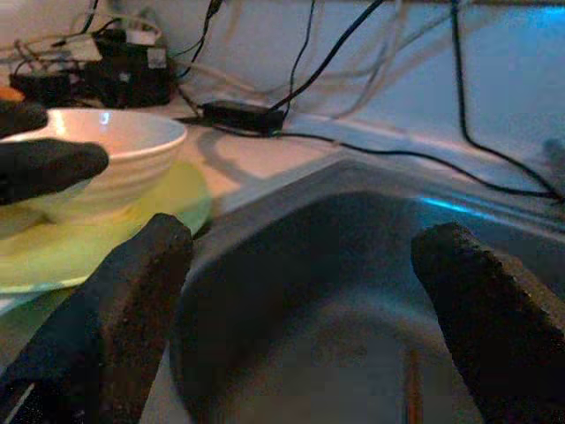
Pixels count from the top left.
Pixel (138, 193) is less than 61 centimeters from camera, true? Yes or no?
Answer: yes
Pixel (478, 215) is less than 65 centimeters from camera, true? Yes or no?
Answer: yes
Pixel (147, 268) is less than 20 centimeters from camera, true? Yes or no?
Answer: yes
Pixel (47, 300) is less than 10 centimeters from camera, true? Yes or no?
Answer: no
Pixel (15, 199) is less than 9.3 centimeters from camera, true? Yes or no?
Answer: no
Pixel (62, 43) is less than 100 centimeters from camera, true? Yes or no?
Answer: yes
